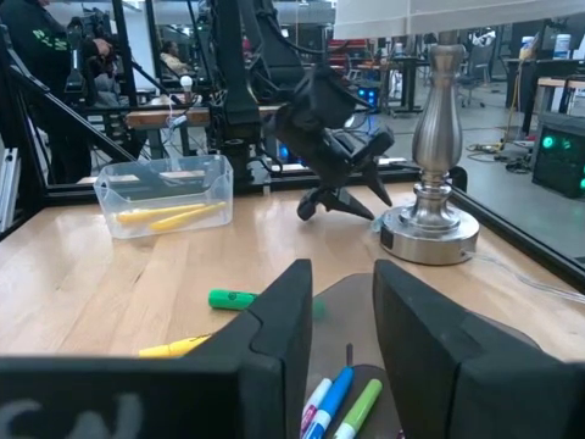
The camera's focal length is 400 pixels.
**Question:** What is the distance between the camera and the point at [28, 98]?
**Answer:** 0.746 m

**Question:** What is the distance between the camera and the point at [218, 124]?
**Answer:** 0.696 m

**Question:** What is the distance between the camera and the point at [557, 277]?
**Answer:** 0.453 m

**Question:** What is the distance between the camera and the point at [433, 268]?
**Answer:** 0.479 m

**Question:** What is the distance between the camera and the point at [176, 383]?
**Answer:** 0.036 m

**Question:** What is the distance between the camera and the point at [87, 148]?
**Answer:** 0.851 m

